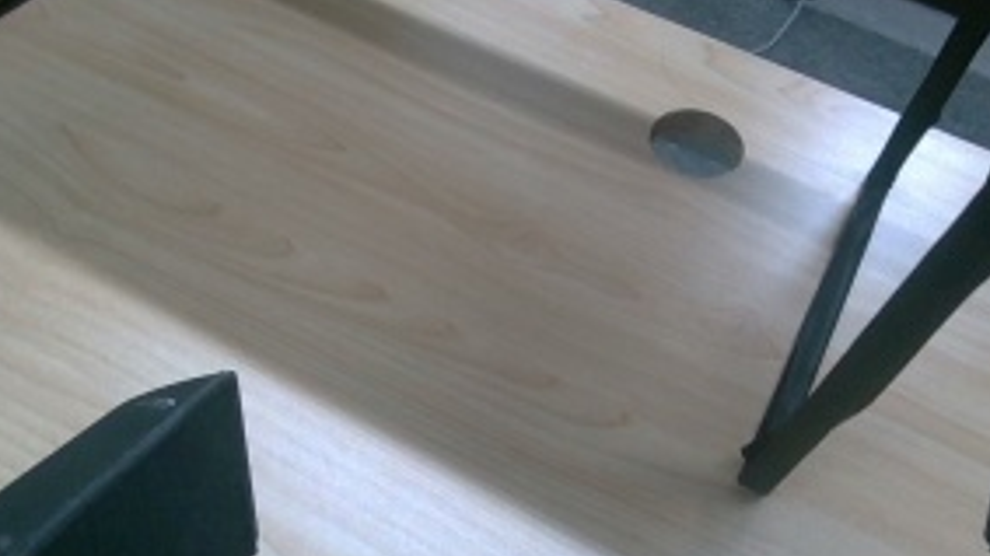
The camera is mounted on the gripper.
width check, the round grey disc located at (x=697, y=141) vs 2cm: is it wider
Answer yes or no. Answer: yes
